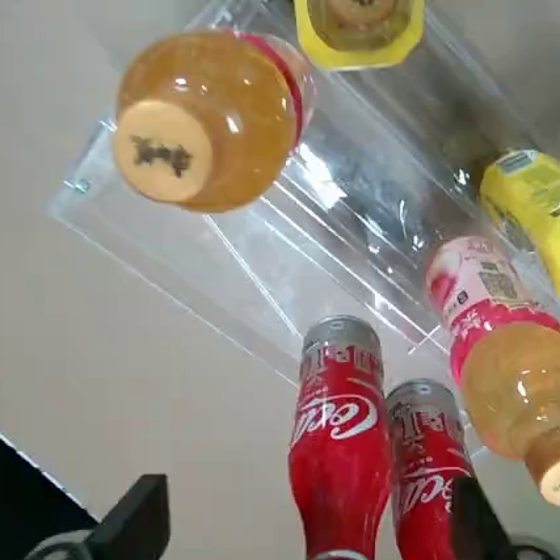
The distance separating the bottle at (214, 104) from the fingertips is twelve centimetres.
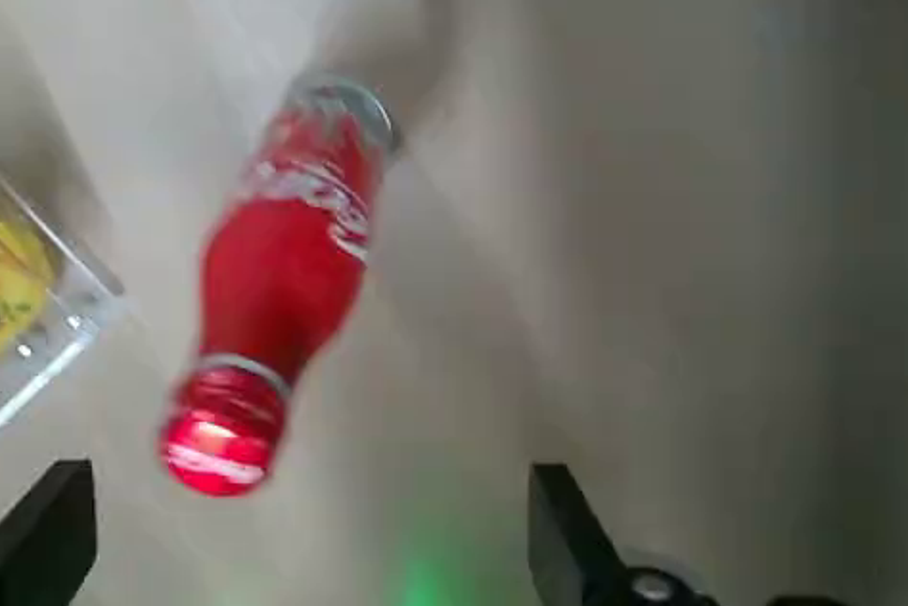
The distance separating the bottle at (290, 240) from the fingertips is eight centimetres.
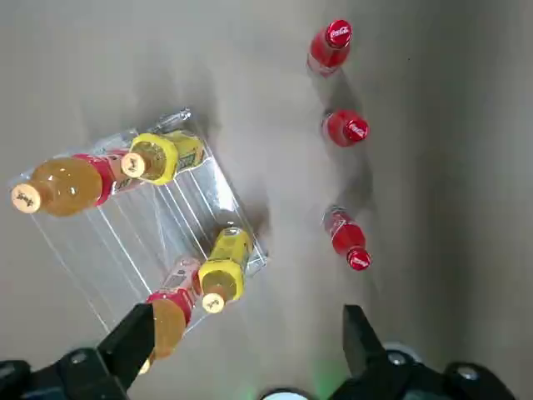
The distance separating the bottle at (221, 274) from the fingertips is twenty-nine centimetres.
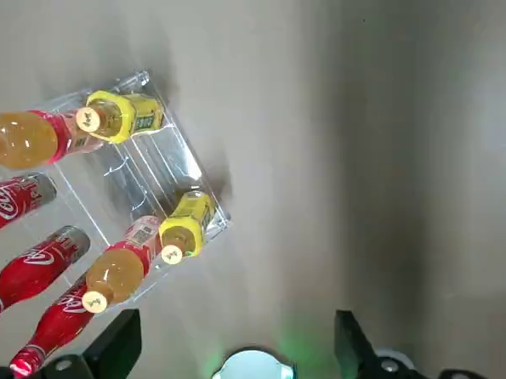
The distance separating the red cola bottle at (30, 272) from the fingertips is thirty-five centimetres.
